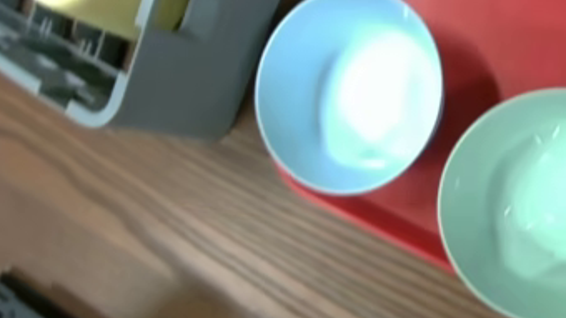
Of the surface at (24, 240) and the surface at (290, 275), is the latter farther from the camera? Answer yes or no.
No
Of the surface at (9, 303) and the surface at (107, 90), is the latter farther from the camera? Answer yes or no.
No
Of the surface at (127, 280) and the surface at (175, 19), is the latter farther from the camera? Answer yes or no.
No
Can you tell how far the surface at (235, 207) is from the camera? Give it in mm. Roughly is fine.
412 millimeters
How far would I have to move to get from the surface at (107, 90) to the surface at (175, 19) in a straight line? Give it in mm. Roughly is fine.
92 millimeters
